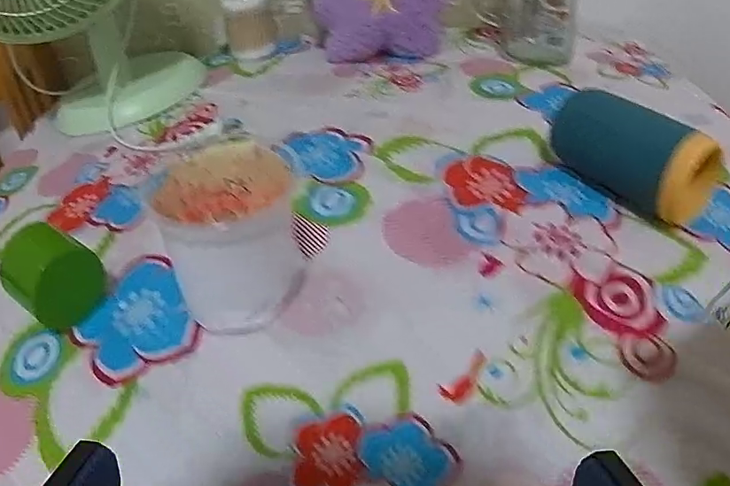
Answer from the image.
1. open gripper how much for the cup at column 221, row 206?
58 mm.
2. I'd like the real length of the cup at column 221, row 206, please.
97 mm.
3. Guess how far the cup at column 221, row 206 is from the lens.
235 mm.
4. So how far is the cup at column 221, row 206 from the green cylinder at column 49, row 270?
108 mm.
